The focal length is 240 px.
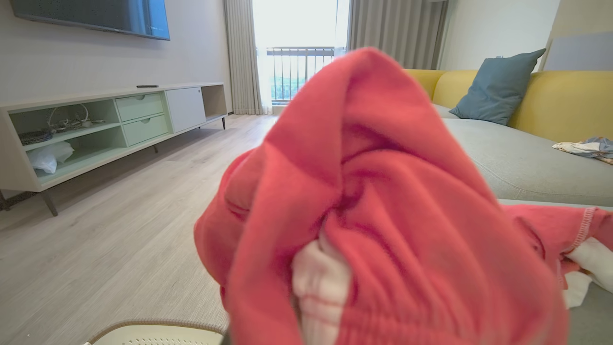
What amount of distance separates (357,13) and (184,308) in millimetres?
3585

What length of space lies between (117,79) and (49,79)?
1.482 feet

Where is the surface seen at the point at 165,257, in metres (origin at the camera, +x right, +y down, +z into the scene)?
(-0.502, 0.307, 0.843)

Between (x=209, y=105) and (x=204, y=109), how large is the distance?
8.6 centimetres

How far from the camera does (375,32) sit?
3132 mm

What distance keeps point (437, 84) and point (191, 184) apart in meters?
2.494

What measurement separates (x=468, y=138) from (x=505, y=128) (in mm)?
348

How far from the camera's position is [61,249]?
0.871m

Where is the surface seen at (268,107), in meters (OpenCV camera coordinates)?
(-0.569, -0.989, 3.616)

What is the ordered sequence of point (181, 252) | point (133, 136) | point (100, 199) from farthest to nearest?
1. point (133, 136)
2. point (100, 199)
3. point (181, 252)

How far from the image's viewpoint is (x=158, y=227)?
1.008 meters

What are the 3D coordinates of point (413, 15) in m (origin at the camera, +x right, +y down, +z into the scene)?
(1.400, -2.037, 3.031)

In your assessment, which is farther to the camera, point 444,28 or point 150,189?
point 444,28

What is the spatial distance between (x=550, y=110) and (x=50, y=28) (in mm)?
2582

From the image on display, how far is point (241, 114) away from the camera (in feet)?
11.804

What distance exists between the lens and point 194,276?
0.763 metres

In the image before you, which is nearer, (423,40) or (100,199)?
(100,199)

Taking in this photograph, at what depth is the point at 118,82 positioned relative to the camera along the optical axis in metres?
1.639

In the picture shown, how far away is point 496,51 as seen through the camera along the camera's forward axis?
6.579 feet

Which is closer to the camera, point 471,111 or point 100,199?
point 100,199

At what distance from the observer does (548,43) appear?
1.466 meters

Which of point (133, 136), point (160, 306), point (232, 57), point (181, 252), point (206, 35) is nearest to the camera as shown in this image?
point (160, 306)

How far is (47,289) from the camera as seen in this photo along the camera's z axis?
2.308ft
